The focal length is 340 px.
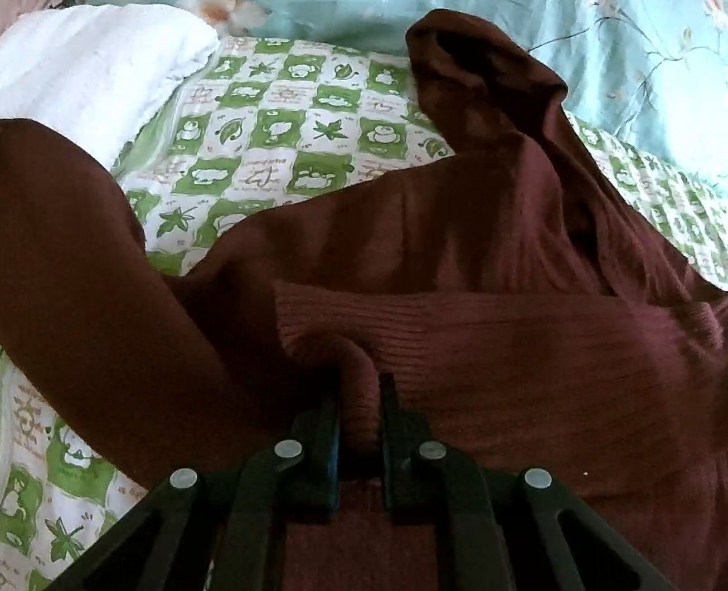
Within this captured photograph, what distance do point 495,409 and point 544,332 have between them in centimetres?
5.1

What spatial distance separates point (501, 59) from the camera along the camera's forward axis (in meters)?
0.235

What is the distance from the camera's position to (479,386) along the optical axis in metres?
0.140

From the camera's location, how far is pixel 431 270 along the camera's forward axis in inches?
6.79

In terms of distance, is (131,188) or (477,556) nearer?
(477,556)

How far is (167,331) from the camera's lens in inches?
4.64

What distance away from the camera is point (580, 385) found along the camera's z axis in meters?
0.145

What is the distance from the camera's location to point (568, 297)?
17.3 centimetres

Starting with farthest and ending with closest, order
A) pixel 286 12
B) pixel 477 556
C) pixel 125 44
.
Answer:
pixel 286 12 → pixel 125 44 → pixel 477 556

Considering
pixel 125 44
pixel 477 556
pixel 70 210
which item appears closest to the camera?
pixel 477 556

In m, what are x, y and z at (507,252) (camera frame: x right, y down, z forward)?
(0.079, -0.024, 0.179)

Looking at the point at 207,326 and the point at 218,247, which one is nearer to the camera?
the point at 207,326

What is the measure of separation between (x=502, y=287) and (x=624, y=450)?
0.381ft

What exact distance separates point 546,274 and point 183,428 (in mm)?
203

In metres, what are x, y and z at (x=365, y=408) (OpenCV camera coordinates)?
(0.000, 0.034, 0.099)

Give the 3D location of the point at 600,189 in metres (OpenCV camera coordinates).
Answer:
(0.192, -0.086, 0.222)

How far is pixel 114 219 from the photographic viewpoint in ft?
0.434

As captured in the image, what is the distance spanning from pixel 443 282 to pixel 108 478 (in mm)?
186

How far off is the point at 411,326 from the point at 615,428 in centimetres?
12.5

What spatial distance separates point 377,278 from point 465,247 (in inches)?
2.07

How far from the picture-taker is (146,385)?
0.358 ft

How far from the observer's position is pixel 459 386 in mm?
139

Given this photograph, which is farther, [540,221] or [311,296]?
[540,221]
